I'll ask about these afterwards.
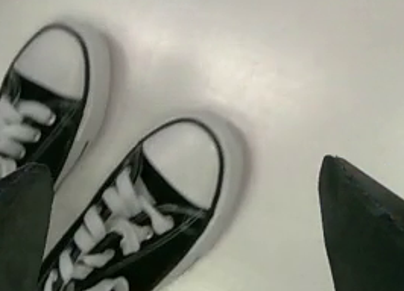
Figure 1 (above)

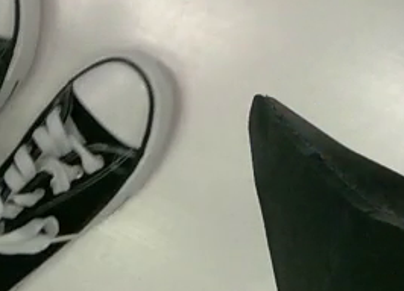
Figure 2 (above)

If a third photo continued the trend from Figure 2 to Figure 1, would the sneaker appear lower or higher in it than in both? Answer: Lower.
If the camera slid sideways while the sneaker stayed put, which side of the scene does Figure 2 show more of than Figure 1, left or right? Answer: Right.
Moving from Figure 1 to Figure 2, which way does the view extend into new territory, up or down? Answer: Down.
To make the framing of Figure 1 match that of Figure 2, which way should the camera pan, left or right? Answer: Right.
